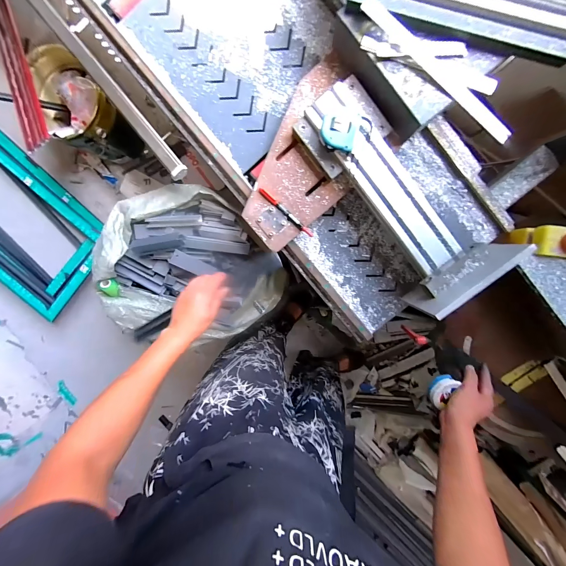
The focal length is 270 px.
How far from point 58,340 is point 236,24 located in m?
1.633

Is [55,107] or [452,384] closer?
[452,384]

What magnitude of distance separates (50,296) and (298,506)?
1.508 metres

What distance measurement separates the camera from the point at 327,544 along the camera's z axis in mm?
213

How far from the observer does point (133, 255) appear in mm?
677

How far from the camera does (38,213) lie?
1377 mm

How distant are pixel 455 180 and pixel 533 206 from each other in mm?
862

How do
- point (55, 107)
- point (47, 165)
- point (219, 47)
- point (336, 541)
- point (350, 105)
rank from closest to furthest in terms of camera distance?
point (336, 541) < point (350, 105) < point (219, 47) < point (55, 107) < point (47, 165)

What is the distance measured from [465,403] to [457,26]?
0.614 m

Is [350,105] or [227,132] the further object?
[227,132]

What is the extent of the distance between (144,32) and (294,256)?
556 mm

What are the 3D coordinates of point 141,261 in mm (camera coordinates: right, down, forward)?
(-358, -54, 684)

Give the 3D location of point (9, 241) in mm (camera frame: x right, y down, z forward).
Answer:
(-1328, -200, 1320)

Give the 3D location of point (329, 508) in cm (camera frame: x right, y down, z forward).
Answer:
(4.4, 21.6, 25.9)

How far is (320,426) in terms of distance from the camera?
56.2 centimetres

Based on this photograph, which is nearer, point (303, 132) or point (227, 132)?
point (303, 132)

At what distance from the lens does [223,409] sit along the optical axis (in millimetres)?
460

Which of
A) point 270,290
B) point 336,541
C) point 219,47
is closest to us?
point 336,541

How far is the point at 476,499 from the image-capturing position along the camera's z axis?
37.6 centimetres

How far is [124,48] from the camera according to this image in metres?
0.555

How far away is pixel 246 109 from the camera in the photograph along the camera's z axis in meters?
0.571

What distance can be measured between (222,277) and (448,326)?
49.7 centimetres

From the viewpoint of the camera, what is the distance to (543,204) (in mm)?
1057
